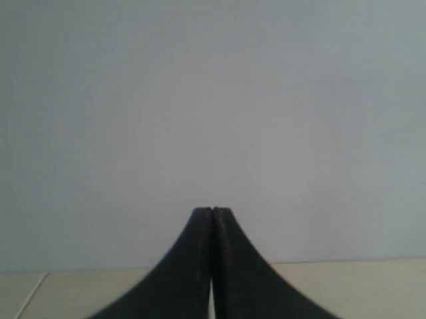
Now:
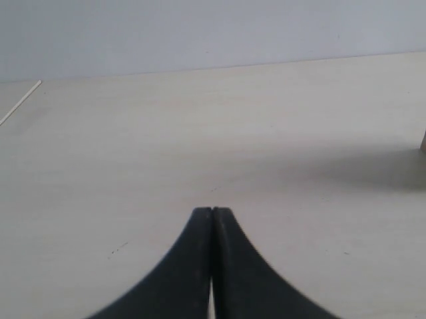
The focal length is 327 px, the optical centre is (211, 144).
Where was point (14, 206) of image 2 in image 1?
out of view
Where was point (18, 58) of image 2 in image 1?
[24, 256]
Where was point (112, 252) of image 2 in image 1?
out of view
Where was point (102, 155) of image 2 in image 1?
out of view
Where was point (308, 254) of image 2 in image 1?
out of view
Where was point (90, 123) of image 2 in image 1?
out of view
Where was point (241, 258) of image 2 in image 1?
on the gripper
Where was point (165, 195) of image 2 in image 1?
out of view
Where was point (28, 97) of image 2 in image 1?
[28, 302]
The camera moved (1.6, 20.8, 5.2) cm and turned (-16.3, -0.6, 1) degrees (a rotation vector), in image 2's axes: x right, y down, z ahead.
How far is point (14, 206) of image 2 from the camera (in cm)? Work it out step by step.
Match in image 1: out of view, so can't triangulate
Estimated depth ~ 39.3 cm
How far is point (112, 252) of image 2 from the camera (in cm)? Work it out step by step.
Match in image 1: out of view, so can't triangulate
Estimated depth ~ 32.7 cm
